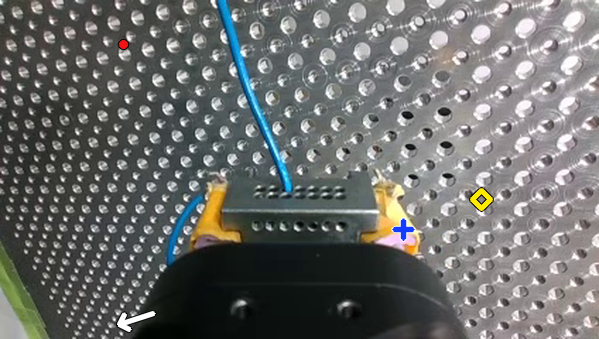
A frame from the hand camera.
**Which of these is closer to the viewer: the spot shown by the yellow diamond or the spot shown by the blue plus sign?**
The spot shown by the blue plus sign.

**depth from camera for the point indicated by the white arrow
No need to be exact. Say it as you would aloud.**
Eighteen inches.

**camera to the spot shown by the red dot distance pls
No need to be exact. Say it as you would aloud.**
Twelve inches.

